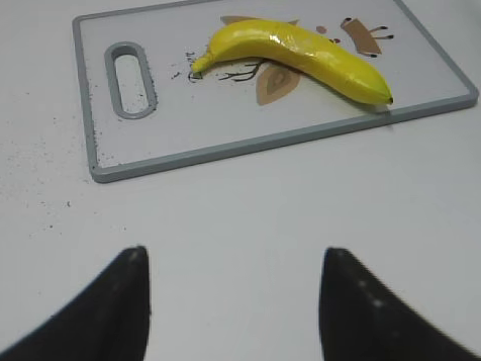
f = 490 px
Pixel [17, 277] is 0 cm above the tabletop.
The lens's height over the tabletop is 34 cm.
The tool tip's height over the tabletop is 22 cm.
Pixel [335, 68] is 3 cm above the tabletop.
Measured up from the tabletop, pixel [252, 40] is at 3 cm.
